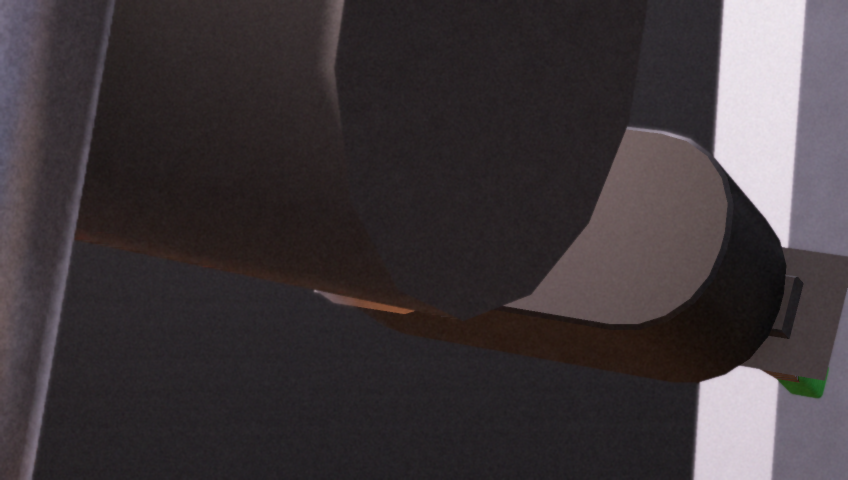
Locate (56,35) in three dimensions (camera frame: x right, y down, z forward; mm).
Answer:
(-56, -31, 332)

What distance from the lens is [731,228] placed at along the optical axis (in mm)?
480

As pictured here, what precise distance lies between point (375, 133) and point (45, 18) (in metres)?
0.06

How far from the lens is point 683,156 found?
48.9cm

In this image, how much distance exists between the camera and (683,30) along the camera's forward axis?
3172mm

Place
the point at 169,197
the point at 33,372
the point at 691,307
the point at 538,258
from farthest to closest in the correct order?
the point at 691,307, the point at 538,258, the point at 169,197, the point at 33,372

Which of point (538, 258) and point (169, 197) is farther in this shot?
point (538, 258)

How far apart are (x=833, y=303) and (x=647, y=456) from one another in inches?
111.45

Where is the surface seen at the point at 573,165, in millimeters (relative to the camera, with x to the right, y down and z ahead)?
(28, -14, 409)

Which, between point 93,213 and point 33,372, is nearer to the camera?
point 33,372

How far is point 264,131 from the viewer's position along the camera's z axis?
0.35 m

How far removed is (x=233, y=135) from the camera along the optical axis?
0.36 meters

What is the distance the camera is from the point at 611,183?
0.49 m

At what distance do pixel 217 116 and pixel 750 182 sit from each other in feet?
5.30

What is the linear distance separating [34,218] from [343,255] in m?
0.06

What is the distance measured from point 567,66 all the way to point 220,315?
280.1 cm

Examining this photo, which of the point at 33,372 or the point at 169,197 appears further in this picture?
the point at 169,197

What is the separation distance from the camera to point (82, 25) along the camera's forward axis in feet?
1.11

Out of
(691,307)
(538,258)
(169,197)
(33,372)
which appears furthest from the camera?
(691,307)

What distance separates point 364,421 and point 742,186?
138.9 centimetres

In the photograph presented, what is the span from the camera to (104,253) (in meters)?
3.14

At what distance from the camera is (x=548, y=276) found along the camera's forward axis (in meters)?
0.49

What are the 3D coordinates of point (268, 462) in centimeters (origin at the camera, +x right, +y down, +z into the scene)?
(-23.1, 33.1, 324.3)
